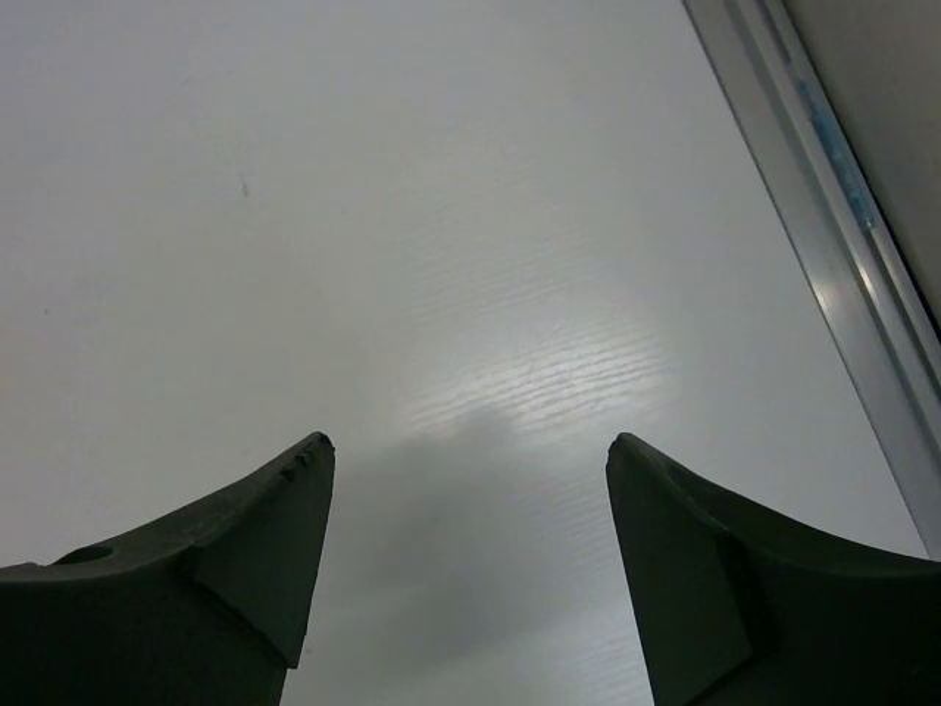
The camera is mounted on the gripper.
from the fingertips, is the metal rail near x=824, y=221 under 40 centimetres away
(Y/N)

Y.

